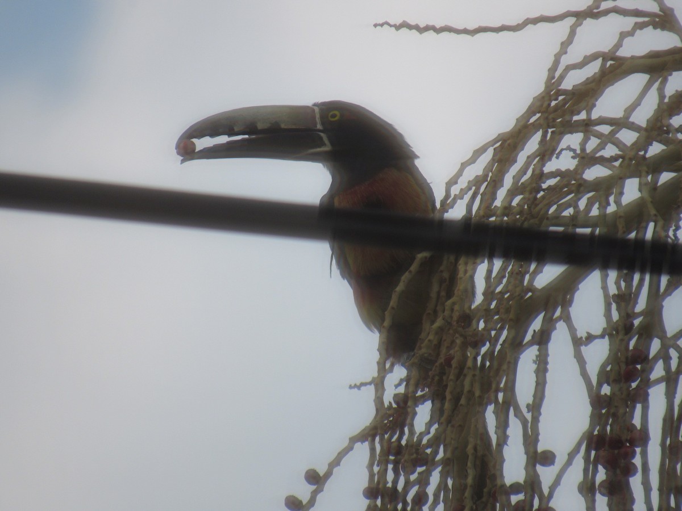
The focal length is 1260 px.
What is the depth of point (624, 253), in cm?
54.1
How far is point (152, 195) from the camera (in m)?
0.522
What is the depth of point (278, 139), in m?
0.958
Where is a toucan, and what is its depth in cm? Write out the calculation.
Location: (354, 184)
Endpoints: (270, 107), (427, 297)
Apparent size = √((427 − 270)² + (297 − 107)²) = 246 px
Real size ≈ 18.5 cm
Depth = focal length × real size / apparent size = 1260 × 18.5 / 246 = 94.8 cm
